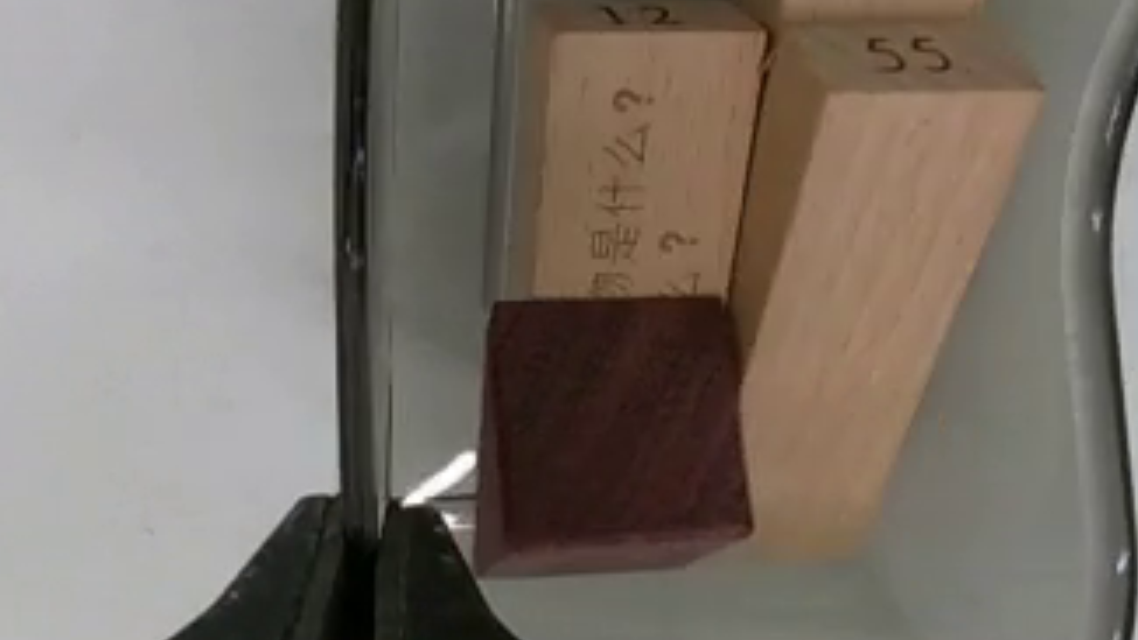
Would the numbered pale block seen at (891, 131) mostly fit inside a crop of the image's right half?
A: no
B: yes
Answer: B
Does the left half of the photo contain less or more of the numbered pale block seen at (891, 131) than the right half?
A: less
B: more
Answer: A
